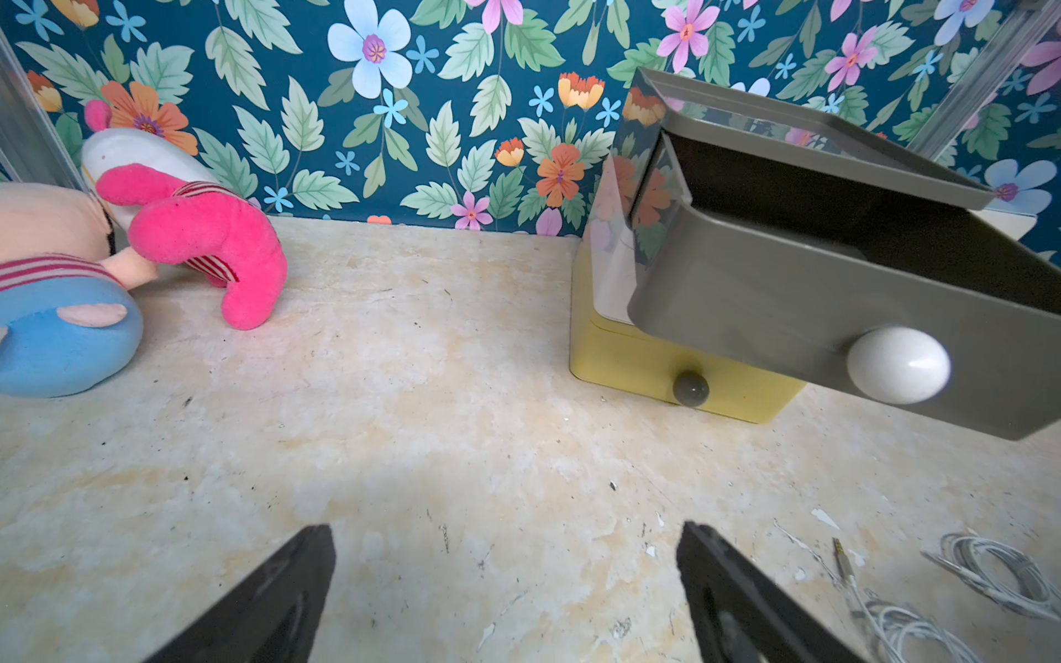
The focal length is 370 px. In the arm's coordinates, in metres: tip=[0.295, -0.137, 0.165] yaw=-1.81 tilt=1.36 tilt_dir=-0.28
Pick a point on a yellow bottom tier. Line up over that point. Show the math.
Yellow bottom tier: pixel (620, 357)
Going straight down, the gripper lands: below the picture
Error right in the picture ~ 0.118 m
Error up in the picture ~ 0.200 m
Picture right, in the arm's axes = (cos(yaw), sin(yaw)) = (cos(-1.81), sin(-1.81)) = (-0.237, -0.972)
Picture up, in the arm's axes = (-sin(yaw), cos(yaw)) = (0.972, -0.237)
Move = error right * picture right + error up * picture up = 0.118 * (-0.237, -0.972) + 0.200 * (0.972, -0.237) = (0.166, -0.162) m
New position = tip + move = (0.295, -0.137) + (0.166, -0.162) = (0.461, -0.299) m
Distance to move = sqrt(0.166**2 + (-0.162)**2) = 0.232 m
Lined up before moving (within 0.02 m)? 0.232 >= 0.02, so no
